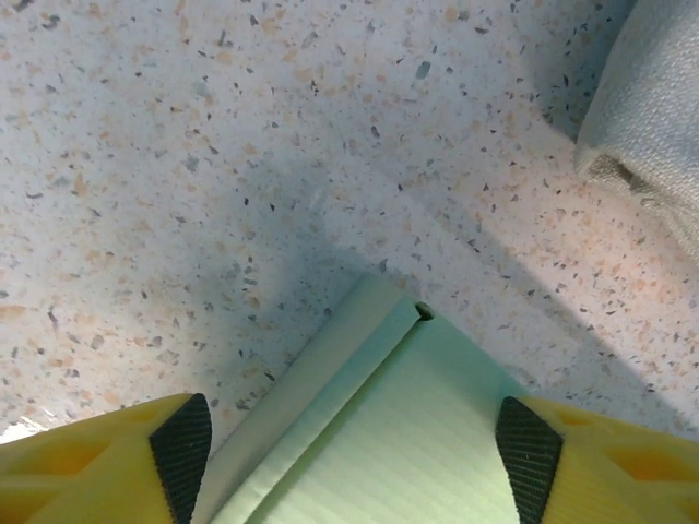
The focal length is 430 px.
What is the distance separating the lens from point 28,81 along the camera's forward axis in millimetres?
103

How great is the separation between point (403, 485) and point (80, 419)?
0.088m

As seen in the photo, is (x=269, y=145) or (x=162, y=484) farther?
(x=269, y=145)

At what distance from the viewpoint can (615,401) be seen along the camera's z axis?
14.8 centimetres

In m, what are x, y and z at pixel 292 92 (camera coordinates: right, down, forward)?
(-0.015, -0.046, 0.115)

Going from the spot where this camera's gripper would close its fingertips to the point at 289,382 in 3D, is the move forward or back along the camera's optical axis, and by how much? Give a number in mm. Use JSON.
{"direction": "forward", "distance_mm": 22}

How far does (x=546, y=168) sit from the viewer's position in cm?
13.1

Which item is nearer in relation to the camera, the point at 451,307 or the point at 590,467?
the point at 590,467

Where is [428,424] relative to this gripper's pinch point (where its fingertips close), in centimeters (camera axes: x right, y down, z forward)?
(1.6, 0.2, 0.1)

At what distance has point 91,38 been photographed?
10.4 centimetres

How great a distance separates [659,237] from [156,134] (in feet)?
0.525

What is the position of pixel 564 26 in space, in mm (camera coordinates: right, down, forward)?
(65, -71, 127)

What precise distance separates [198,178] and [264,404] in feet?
0.212

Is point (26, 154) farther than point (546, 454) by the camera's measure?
Yes

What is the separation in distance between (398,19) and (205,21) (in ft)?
0.169

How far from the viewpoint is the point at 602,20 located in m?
0.128

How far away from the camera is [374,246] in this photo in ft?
0.408

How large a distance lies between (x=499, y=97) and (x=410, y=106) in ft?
0.092

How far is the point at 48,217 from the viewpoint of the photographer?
10.7 centimetres

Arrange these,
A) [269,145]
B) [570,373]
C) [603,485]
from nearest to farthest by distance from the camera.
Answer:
[603,485], [269,145], [570,373]

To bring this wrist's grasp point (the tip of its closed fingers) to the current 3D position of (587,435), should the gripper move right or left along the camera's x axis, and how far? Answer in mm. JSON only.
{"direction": "right", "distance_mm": 38}

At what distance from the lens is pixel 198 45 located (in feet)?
0.358

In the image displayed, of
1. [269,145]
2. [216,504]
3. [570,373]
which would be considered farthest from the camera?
[570,373]

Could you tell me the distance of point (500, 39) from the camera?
0.124 meters

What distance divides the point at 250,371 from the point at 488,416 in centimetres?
6.5

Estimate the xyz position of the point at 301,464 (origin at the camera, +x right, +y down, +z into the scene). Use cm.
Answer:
(-1.0, 4.3, 8.9)

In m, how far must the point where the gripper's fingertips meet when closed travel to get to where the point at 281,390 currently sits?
0.031
